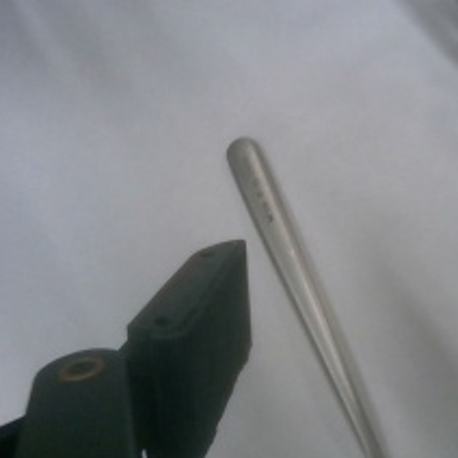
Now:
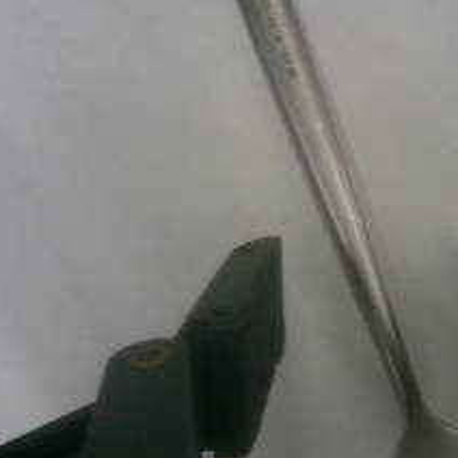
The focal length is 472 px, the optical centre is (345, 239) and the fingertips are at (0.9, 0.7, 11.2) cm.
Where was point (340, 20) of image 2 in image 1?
[303, 177]
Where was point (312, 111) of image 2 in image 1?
[286, 242]
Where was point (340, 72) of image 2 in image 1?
[305, 213]
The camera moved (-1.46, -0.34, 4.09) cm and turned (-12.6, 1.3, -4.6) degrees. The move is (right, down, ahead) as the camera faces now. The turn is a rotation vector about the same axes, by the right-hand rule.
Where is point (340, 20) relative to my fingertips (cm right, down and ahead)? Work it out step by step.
Same point in image 1: (303, 177)
Lens distortion: small
With the camera's turn undone = (303, 177) rotated by (12.6, -1.3, 4.6) degrees = (299, 62)
Parallax in y = 62 - 20 = 42 px
Pixels from centre = 62 - 239 = -177 px
Depth = (focal length * move down - pixels from centre * move ahead) / parallax = (472 * (-0.34) - (-177) * 4.09) / 42 = (-160.48 - (-723.93)) / 42 = 563.45 / 42 = 13.4 cm
Right of the camera = (x - centre x) * depth / focal length = (340 - 345) * 13.4 / 472 = -0.1 cm
Down from the camera = (y - centre y) * depth / focal length = (20 - 239) * 13.4 / 472 = -6.2 cm
From the fingertips = (right, down, depth) - fingertips = (-0.1, -6.2, 13.4) - (0.9, 0.7, 11.2) = (-1.0, -6.9, 2.2) cm
Between the fingers? no
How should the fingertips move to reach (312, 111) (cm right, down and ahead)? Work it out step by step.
Same point in image 1: (286, 242)
Lens distortion: small
With the camera's turn undone = (286, 242) rotated by (12.6, -1.3, 4.6) degrees = (278, 131)
Parallax in x = 278 - 312 = -34 px
Pixels from centre = 278 - 345 = -67 px
Depth = (focal length * move right - pixels from centre * move ahead) / parallax = (472 * (-1.46) - (-67) * 4.09) / (-34) = (-689.12 - (-274.03)) / (-34) = -415.09 / (-34) = 12.2 cm
Right of the camera = (x - centre x) * depth / focal length = (312 - 345) * 12.2 / 472 = -0.9 cm
Down from the camera = (y - centre y) * depth / focal length = (111 - 239) * 12.2 / 472 = -3.3 cm
From the fingertips = (right, down, depth) - fingertips = (-0.9, -3.3, 12.2) - (0.9, 0.7, 11.2) = (-1.8, -4.0, 1.0) cm
Between the fingers? no
